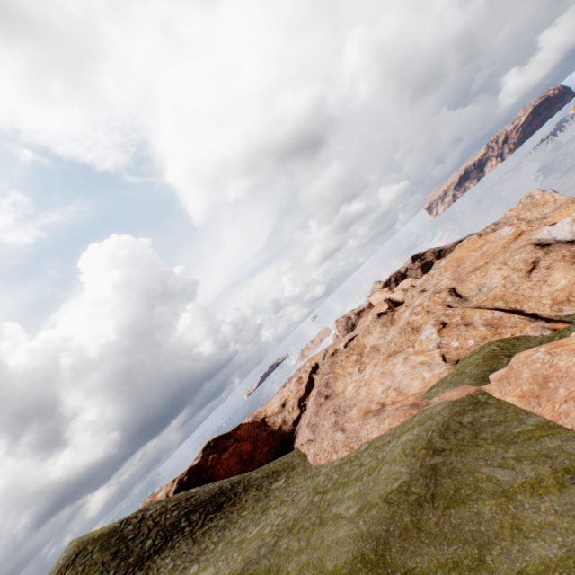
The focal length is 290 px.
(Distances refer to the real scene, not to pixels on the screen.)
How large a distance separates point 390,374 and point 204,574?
2129 cm

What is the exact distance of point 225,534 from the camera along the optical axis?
21.2 m

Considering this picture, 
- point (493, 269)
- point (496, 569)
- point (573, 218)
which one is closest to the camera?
point (496, 569)

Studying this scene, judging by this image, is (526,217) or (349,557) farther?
(526,217)

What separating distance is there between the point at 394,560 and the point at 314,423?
85.4 feet

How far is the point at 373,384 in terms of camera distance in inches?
1184

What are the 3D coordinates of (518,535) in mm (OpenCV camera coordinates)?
(6139, 6568, 7629)

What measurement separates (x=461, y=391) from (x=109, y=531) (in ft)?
101

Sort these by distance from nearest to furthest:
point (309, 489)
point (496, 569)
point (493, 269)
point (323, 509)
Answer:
point (496, 569) → point (323, 509) → point (309, 489) → point (493, 269)

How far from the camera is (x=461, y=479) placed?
1080 cm

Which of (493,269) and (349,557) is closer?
(349,557)

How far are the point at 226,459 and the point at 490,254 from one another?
44.6m

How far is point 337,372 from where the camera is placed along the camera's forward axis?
45469mm

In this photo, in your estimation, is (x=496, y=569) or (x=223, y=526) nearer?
(x=496, y=569)

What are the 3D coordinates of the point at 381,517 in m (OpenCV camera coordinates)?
(3.55, 8.69, 10.88)

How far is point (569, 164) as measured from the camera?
77562 millimetres

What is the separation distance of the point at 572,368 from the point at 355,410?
738 inches

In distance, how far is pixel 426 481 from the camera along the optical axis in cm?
1168

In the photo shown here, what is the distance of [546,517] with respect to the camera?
7.54 m

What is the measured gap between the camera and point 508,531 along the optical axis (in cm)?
793

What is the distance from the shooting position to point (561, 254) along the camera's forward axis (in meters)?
23.3

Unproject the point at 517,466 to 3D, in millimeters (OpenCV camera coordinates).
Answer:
(7922, 6186, 9922)

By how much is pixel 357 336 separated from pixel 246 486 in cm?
3394
